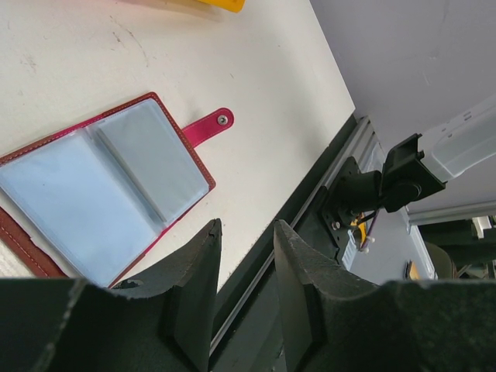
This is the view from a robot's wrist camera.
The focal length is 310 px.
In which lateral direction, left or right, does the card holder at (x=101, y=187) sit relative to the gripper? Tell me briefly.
From the hand's current position, the card holder at (x=101, y=187) is to the left.

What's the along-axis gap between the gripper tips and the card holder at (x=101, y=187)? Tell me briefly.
Along the tool axis, the card holder at (x=101, y=187) sits beyond the tool tip by 53mm.

